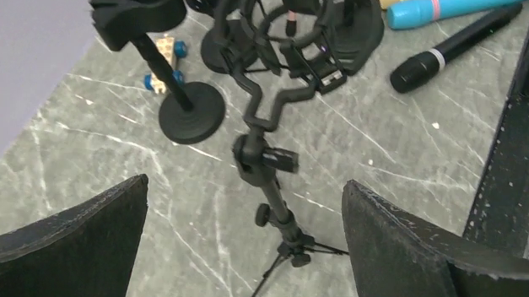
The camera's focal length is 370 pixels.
Should the operator aim the camera further right or left to frame the microphone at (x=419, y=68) in the middle? Answer: Right
Relative to the microphone, does the gripper go toward or away from it when sliding slightly right in the camera's view? Answer: Toward
